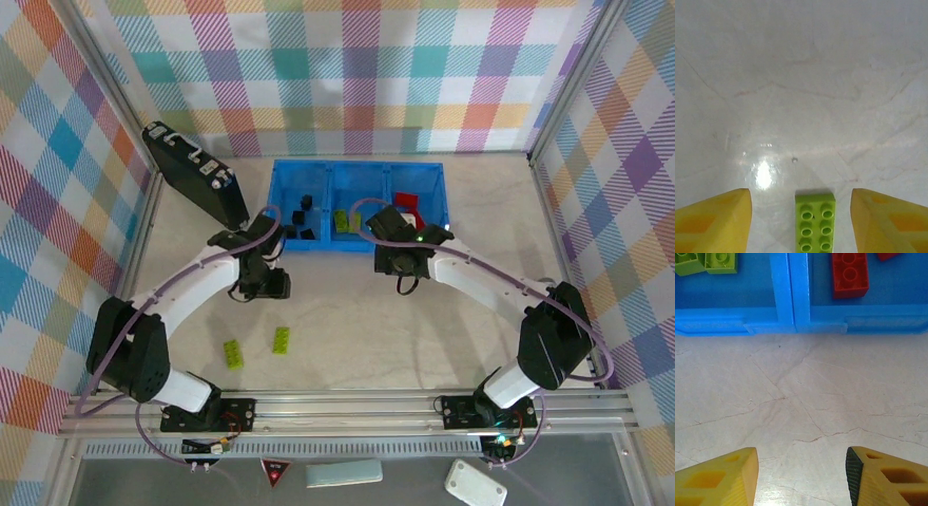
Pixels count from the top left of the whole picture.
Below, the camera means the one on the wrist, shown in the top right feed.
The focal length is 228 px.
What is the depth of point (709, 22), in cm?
13.9
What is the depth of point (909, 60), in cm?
15.8
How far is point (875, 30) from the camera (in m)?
0.150
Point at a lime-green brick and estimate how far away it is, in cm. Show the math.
Location: (816, 224)
Opposite edges: (795, 221), (834, 221)
Size in the image = 834 - 795 = 39 px
Physical size ≈ 3.1 cm
Distance from the camera = focal length · physical size / size in the image = 228 · 3.1 / 39 = 18.1 cm
